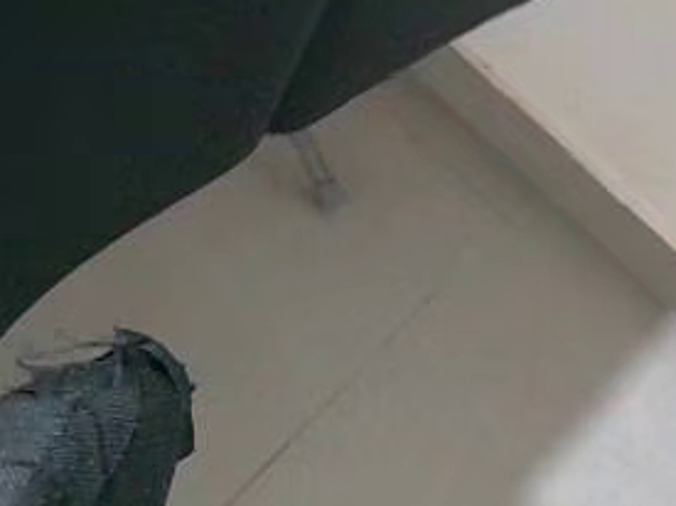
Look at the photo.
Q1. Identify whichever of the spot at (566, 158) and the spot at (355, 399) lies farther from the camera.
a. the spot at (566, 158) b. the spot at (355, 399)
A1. a

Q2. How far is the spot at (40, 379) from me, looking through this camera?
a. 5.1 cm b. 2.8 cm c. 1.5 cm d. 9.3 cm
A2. d

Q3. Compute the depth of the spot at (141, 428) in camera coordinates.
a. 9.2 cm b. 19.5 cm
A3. a

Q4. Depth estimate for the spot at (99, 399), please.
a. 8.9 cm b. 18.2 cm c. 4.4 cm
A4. a

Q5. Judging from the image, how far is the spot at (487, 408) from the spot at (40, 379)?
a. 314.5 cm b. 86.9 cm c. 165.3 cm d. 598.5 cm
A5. b

